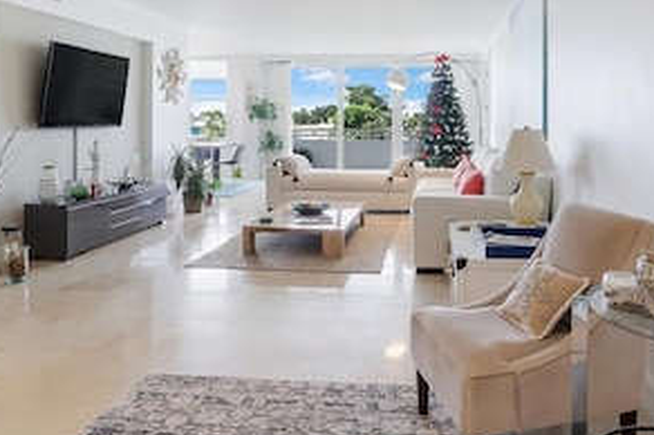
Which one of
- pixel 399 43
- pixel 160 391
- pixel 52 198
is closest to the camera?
pixel 160 391

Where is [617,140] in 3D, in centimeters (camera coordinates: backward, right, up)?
(-261, 141, 38)

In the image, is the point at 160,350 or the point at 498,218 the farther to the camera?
the point at 498,218

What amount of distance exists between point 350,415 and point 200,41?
26.4 feet

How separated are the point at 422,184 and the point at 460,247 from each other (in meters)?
3.36

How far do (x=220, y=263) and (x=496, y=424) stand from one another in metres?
3.37

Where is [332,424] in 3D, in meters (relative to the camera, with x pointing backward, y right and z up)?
(-2.43, 0.04, -0.78)

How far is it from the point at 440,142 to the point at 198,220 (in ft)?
11.8

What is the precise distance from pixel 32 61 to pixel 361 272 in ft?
11.4

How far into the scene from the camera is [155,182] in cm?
701

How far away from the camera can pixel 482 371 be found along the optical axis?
6.20 ft

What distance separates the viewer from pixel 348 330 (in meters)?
3.43

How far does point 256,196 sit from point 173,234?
2785mm

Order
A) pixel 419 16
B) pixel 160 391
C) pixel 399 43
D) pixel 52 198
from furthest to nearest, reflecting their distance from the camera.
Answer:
pixel 399 43, pixel 419 16, pixel 52 198, pixel 160 391

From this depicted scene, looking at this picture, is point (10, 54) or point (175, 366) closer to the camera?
point (175, 366)

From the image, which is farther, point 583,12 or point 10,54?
point 10,54

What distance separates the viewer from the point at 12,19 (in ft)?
16.1

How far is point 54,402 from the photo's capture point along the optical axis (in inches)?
107

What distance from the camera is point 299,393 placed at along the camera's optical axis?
270cm

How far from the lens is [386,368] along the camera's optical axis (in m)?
2.92

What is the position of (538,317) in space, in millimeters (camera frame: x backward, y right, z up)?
(-2050, 759, -338)

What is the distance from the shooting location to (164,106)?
24.5 feet

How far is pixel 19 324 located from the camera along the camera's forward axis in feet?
12.0
